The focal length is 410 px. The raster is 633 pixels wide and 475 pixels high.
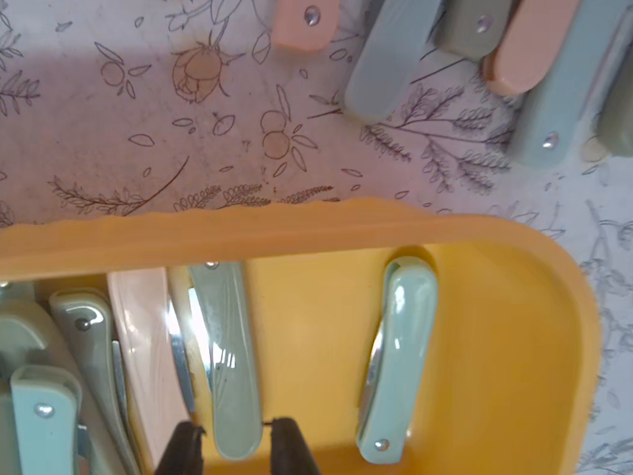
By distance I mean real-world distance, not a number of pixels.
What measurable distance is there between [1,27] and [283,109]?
99 millimetres

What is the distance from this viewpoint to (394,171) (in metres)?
0.175

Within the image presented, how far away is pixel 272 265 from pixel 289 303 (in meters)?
0.018

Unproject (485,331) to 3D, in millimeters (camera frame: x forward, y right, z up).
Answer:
(172, 61, -33)

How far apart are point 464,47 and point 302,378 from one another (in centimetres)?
14.1

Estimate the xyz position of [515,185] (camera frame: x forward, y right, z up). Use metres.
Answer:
(0.195, 0.082, 0.021)

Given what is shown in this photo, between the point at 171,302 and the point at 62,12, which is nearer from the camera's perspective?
the point at 62,12

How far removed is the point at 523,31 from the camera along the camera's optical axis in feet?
0.541

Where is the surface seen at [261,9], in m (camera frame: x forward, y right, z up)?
(0.139, -0.020, 0.074)

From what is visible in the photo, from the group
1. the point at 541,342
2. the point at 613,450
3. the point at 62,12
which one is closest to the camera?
the point at 62,12

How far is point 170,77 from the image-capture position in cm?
13.5

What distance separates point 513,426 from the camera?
165 millimetres

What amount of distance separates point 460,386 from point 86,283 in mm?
157

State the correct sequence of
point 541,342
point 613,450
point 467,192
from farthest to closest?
point 613,450 → point 467,192 → point 541,342

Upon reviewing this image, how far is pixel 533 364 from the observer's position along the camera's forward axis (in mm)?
153

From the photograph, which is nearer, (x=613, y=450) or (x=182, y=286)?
(x=182, y=286)

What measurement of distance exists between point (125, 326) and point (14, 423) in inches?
1.84

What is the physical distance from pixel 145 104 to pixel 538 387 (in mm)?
160

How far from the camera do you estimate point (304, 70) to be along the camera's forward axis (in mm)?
151

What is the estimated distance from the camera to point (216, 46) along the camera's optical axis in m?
0.138

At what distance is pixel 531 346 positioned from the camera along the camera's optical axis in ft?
0.504

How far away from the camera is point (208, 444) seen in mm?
183
